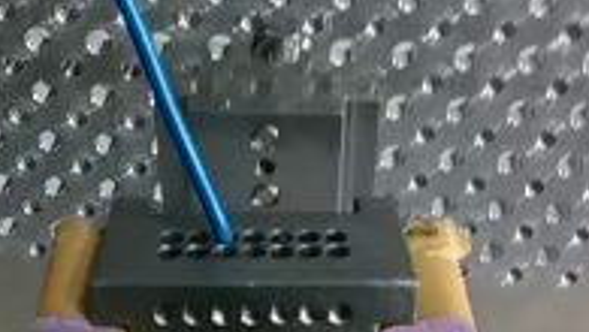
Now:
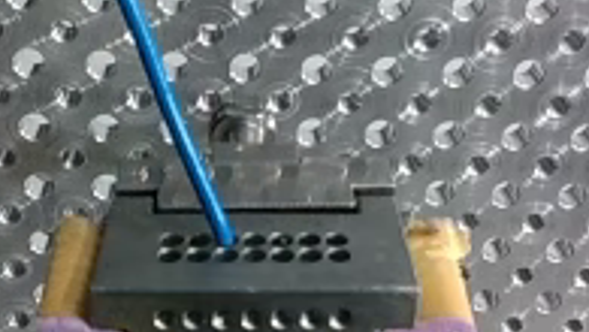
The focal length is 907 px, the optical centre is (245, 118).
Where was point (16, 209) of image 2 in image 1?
[83, 114]
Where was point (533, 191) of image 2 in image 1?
[546, 110]
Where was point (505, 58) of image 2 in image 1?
out of view
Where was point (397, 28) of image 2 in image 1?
out of view
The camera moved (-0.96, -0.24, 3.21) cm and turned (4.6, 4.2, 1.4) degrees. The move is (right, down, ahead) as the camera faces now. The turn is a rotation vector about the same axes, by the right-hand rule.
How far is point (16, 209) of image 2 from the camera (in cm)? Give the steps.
Same point in image 1: (83, 114)
Lens distortion: small
Corrected for the turn = (83, 114) rotated by (-4.6, -4.2, -1.4) degrees = (14, 192)
Shift in y = 192 - 209 = -17 px
Pixels from centre = 192 - 118 = 74 px
Depth = (focal length × move down - pixels from centre × move ahead) / shift = (907 × (-0.24) - 74 × 3.21) / (-17) = (-217.68 - 237.54) / (-17) = -455.22 / (-17) = 26.8 cm
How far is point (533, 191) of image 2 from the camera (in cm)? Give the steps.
Same point in image 1: (546, 110)
Lens distortion: small
Corrected for the turn = (546, 110) rotated by (-4.6, -4.2, -1.4) degrees = (475, 176)
Shift in x = 475 - 533 = -58 px
Pixels from centre = 475 - 245 = 230 px
Depth = (focal length × move right - pixels from centre × move ahead) / shift = (907 × (-0.96) - 230 × 3.21) / (-58) = (-870.72 - 738.3) / (-58) = -1609.02 / (-58) = 27.7 cm
